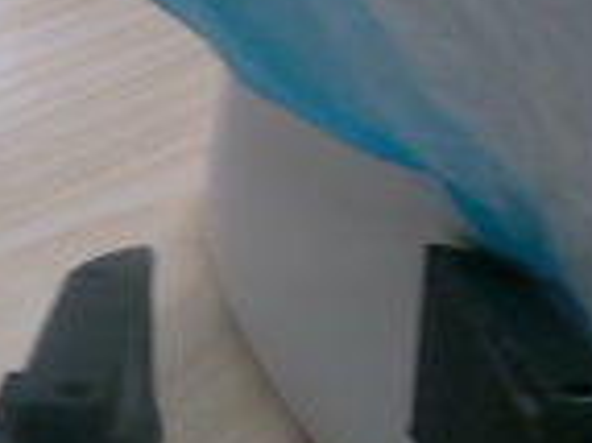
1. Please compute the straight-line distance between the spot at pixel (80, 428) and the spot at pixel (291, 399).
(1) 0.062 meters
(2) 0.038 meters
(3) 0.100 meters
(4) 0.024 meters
3
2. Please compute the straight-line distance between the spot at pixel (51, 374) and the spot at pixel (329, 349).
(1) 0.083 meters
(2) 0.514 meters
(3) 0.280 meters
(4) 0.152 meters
1
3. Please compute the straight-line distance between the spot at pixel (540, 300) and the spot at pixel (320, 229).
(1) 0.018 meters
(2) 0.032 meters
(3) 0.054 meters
3
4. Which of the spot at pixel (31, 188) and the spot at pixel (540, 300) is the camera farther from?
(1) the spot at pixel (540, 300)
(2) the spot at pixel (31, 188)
2
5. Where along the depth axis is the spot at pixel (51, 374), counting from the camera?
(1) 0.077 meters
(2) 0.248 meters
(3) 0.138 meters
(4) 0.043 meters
1
